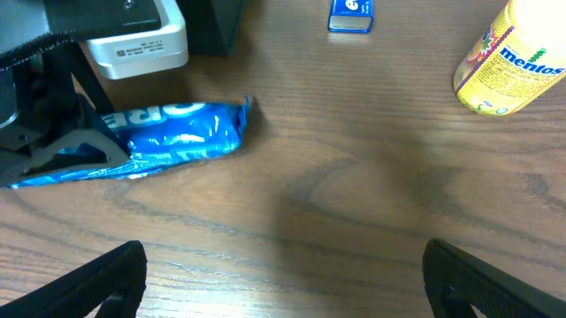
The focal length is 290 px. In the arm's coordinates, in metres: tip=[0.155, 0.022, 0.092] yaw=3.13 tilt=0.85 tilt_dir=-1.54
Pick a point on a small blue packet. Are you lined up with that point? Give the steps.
Small blue packet: pixel (175, 133)
Where the gripper would land if lowered vertically: (288, 274)
Error right in the image: about -0.070 m
Error up in the image: about 0.082 m
Image right, in the arm's axes = (cos(yaw), sin(yaw)) = (cos(3.13), sin(3.13)) = (-1.000, 0.012)
Image up, in the arm's axes = (-sin(yaw), cos(yaw)) = (-0.012, -1.000)
Move = error right * image right + error up * image up = -0.070 * (-1.000, 0.012) + 0.082 * (-0.012, -1.000) = (0.069, -0.083) m
Goal = tip + move = (0.155, 0.022) + (0.069, -0.083) = (0.224, -0.061) m
Length of the move = sqrt(0.069^2 + (-0.083)^2) = 0.108 m
Lined up (within 0.02 m)? 0.108 >= 0.02, so no
